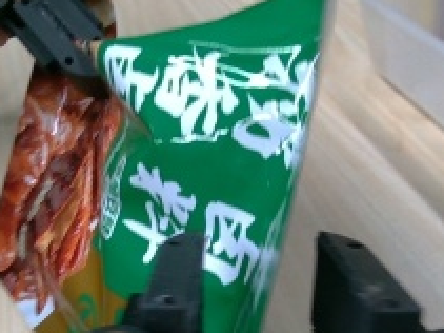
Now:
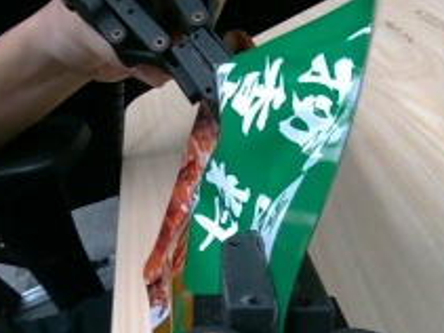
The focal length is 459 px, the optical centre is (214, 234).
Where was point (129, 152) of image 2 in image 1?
out of view
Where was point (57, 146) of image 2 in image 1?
out of view
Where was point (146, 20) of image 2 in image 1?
out of view
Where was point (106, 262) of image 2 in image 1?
out of view
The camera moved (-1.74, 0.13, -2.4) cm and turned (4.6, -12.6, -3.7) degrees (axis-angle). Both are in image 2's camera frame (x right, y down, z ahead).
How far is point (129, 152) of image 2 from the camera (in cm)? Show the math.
In image 1: out of view, so can't triangulate
Estimated depth ≈ 43.1 cm
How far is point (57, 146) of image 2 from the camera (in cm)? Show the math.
In image 1: out of view, so can't triangulate
Estimated depth ≈ 40.7 cm
